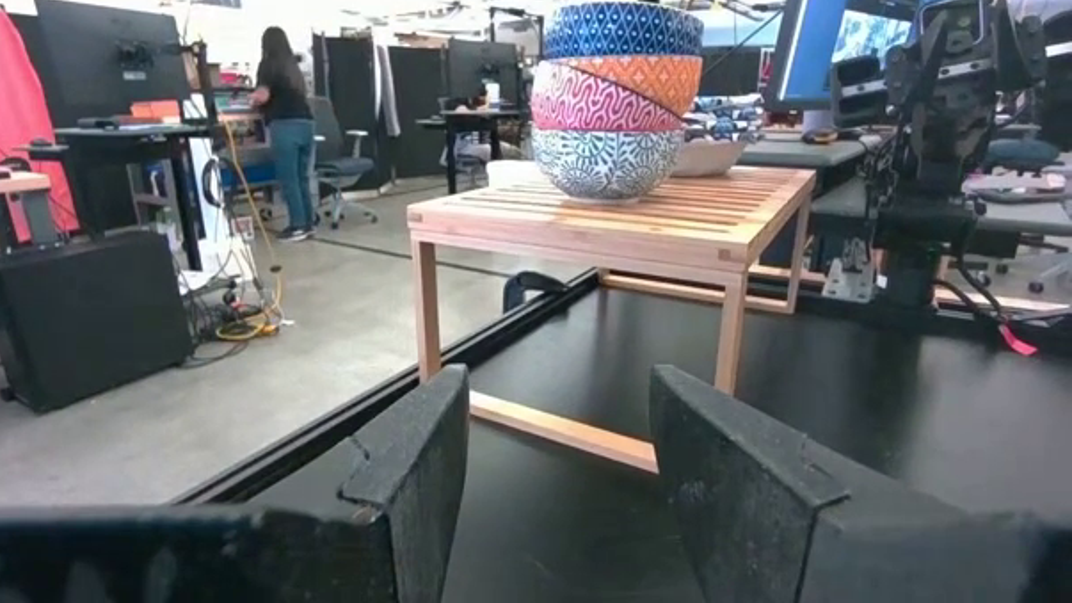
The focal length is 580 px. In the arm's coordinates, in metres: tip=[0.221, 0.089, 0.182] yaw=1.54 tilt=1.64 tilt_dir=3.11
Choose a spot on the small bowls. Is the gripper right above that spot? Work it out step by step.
Small bowls: pixel (619, 100)
Where the gripper would land: below the picture
Error right in the picture ≈ 0.063 m
Error up in the picture ≈ 0.311 m
Picture right, in the arm's axes = (cos(yaw), sin(yaw)) = (cos(1.54), sin(1.54)) = (0.031, 1.000)
Picture up, in the arm's axes = (-sin(yaw), cos(yaw)) = (-1.000, 0.031)
Move = error right × picture right + error up × picture up = 0.063 × (0.031, 1.000) + 0.311 × (-1.000, 0.031) = (-0.309, 0.073) m
Target = tip + move = (0.221, 0.089) + (-0.309, 0.073) = (-0.088, 0.162) m
Length of the move = √((-0.309)² + 0.073²) = 0.318 m
Lined up (within 0.02 m)? 0.318 ≥ 0.02, so no
